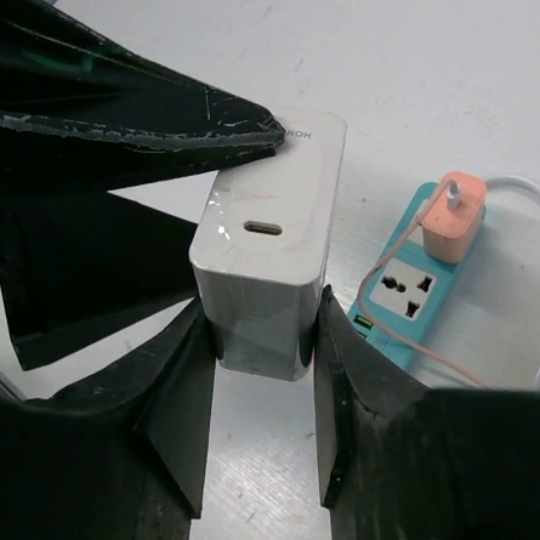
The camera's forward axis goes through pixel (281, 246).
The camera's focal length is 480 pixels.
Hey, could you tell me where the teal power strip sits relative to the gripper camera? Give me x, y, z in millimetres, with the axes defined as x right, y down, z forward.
83, 30, 311
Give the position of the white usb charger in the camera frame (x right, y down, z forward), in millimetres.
-4, 0, 103
